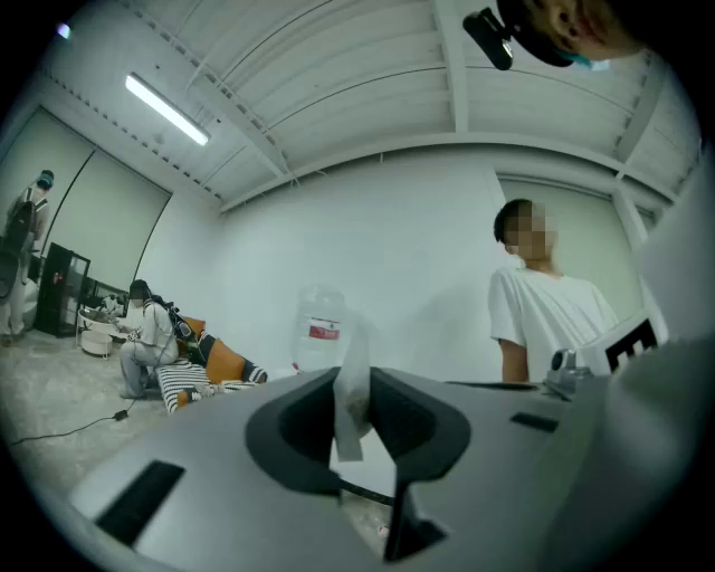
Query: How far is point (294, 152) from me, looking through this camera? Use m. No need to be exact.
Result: It's roughly 1.54m from the lens.
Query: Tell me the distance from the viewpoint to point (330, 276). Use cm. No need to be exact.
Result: It's roughly 121cm from the lens.
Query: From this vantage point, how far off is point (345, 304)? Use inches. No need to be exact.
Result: 43in or so.
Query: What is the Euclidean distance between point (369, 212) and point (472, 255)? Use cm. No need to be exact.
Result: I'd say 80cm.
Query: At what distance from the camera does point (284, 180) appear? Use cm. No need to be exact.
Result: It's roughly 174cm from the lens.
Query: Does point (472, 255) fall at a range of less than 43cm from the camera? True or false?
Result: false
